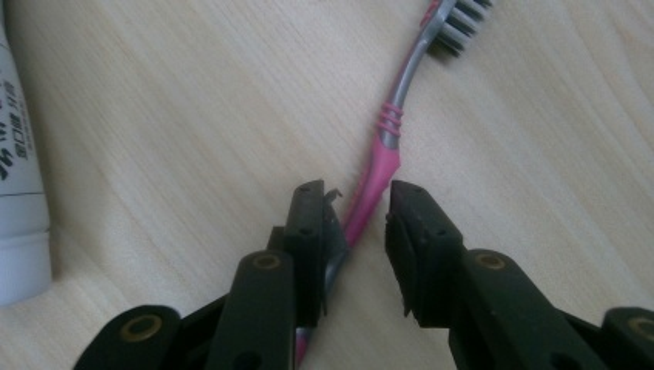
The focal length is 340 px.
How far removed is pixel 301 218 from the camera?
0.256 ft

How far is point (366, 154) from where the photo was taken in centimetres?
12.4

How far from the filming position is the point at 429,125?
0.408ft

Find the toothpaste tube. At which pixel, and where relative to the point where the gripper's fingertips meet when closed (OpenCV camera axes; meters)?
(19, 154), offset (-0.102, -0.016, -0.011)

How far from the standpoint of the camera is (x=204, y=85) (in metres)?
0.121

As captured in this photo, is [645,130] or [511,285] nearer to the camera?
[511,285]

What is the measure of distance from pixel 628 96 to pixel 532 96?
0.037 m

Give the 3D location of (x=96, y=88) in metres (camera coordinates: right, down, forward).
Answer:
(-0.083, -0.035, 0.120)

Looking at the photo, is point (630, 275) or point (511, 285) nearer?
point (511, 285)

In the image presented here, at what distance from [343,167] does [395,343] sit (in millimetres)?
68

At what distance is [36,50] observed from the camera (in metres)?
0.119

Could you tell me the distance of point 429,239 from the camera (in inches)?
2.77

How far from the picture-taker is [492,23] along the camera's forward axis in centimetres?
12.5

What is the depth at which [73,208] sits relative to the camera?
120 millimetres

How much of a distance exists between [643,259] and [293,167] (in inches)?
5.47

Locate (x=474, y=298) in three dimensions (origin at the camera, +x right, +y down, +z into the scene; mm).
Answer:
(27, 21, 61)

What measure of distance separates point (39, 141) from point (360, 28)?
0.403 ft
